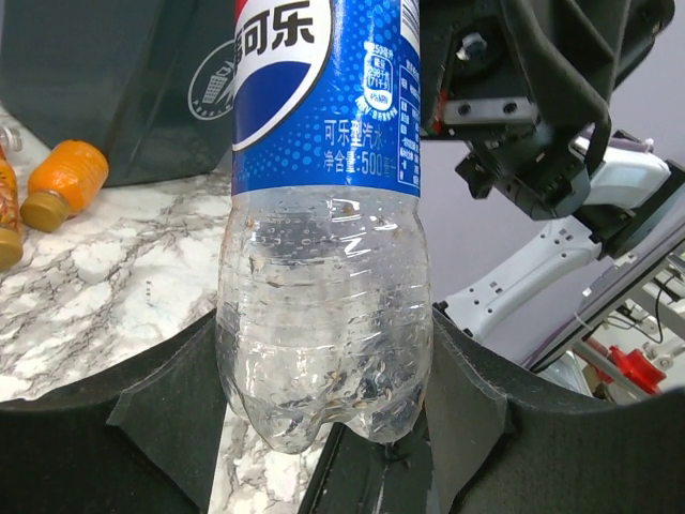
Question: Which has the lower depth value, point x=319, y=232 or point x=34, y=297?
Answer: point x=319, y=232

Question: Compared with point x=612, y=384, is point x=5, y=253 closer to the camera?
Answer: yes

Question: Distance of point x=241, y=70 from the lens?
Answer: 4 inches

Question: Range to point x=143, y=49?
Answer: 18 inches

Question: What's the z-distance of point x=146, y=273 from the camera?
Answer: 20 inches

